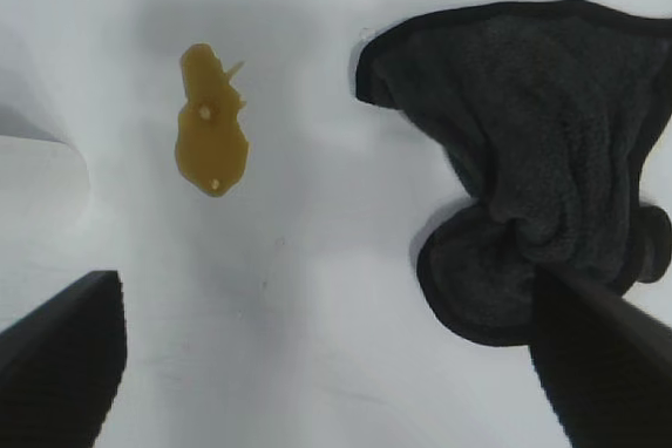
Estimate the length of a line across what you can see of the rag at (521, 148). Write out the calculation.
Physical size ≈ 14.6 cm
Endpoints: (521, 2), (521, 345)
Size in the image = 345 - 2 = 343 px
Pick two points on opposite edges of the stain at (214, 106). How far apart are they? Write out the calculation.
Physical size ≈ 7.1 cm
Endpoints: (209, 195), (218, 59)
Size in the image = √((218 - 209)² + (195 - 59)²) = 136 px
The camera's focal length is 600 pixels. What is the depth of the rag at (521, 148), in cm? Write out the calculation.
Depth = focal length × physical size / size in the image = 600 × 14.6 / 343 = 25.5 cm
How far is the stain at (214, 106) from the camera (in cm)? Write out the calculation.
Depth = focal length × physical size / size in the image = 600 × 7.1 / 136 = 31.3 cm
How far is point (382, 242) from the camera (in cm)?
28.2
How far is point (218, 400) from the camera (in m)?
0.304
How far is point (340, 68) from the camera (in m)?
0.293
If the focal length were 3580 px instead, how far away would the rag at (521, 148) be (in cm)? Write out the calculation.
Depth = focal length × physical size / size in the image = 3580 × 14.6 / 343 = 152.4 cm
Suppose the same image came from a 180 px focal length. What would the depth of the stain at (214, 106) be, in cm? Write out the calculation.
Depth = focal length × physical size / size in the image = 180 × 7.1 / 136 = 9.4 cm
